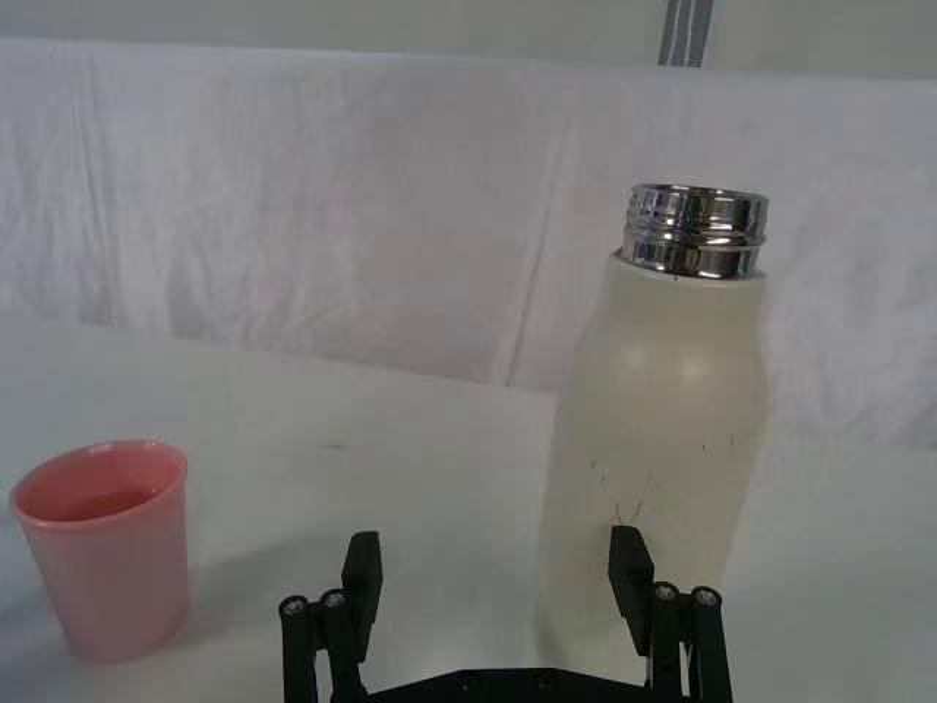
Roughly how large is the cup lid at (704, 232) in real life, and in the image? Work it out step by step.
True size ~ 3.7 cm
Opposite edges: (626, 226), (765, 237)
Size in pixels = sqrt((765 - 626)**2 + (237 - 226)**2) = 139 px
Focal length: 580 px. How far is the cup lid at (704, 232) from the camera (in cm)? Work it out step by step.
Distance from the camera = focal length * true size / size in pixels = 580 * 3.7 / 139 = 15.4 cm
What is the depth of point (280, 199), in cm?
63.0
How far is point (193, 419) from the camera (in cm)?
49.4
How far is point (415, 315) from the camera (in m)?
0.64
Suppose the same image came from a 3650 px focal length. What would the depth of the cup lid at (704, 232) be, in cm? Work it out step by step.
Distance from the camera = focal length * true size / size in pixels = 3650 * 3.7 / 139 = 97.2 cm
